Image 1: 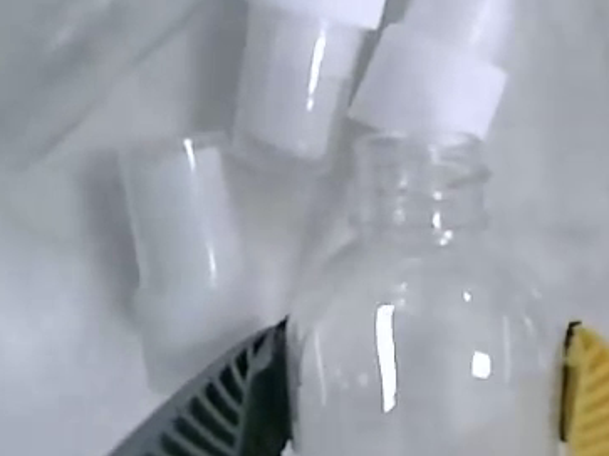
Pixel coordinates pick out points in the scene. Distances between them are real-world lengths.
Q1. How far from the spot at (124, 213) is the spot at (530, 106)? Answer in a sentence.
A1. I get 82 mm.

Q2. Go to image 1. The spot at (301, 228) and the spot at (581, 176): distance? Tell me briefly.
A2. roughly 57 mm

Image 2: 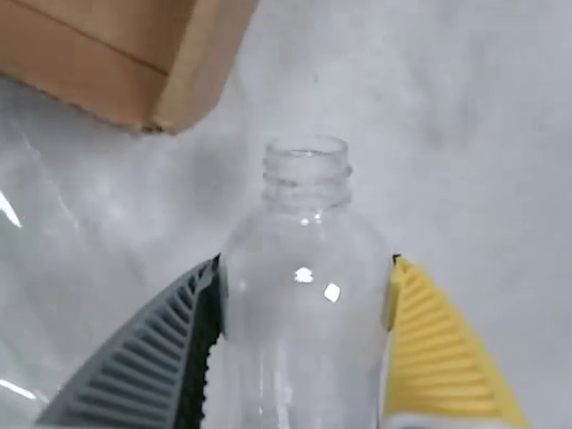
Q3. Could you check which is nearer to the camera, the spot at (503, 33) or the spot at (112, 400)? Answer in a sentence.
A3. The spot at (112, 400) is closer.

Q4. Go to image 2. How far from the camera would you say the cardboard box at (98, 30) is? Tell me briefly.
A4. Looks like 140 mm.

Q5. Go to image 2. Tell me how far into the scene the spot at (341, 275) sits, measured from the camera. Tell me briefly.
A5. Roughly 115 mm.

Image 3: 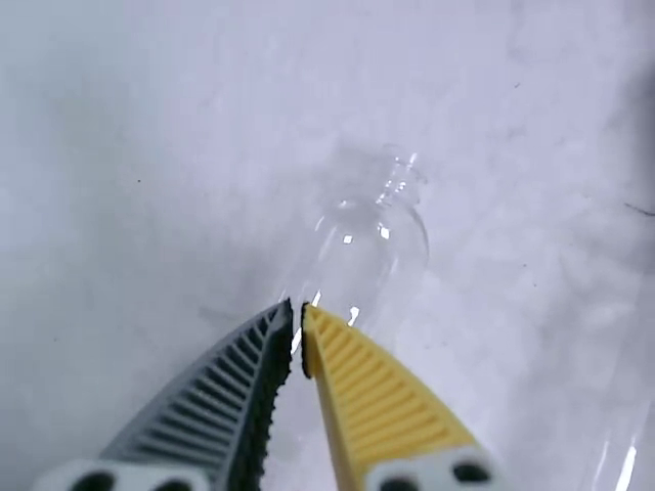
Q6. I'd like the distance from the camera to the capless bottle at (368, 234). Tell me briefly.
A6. Close to 172 mm.

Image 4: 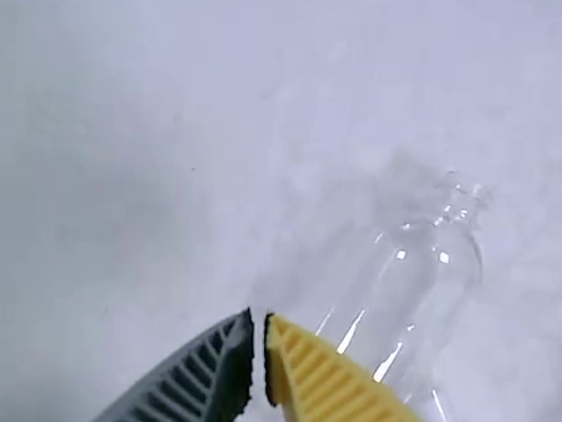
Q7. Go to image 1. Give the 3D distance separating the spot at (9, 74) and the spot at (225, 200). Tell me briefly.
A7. About 45 mm, straight-line.

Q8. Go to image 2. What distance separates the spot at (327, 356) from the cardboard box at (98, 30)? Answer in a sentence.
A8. My estimate is 112 mm.

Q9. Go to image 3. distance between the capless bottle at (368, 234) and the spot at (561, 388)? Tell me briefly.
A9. Around 83 mm, point to point.

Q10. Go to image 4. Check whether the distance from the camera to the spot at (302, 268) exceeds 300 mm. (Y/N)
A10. N

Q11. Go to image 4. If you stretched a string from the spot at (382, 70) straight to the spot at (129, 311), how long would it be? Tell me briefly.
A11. Approximately 140 mm.

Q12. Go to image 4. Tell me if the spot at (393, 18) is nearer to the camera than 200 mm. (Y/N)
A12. N

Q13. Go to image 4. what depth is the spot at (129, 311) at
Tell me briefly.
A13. Looks like 222 mm.

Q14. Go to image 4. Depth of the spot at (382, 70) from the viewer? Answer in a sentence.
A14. It's roughly 234 mm from the lens.

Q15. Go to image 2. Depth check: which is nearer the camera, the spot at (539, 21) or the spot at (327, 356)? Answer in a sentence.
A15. The spot at (327, 356) is nearer.

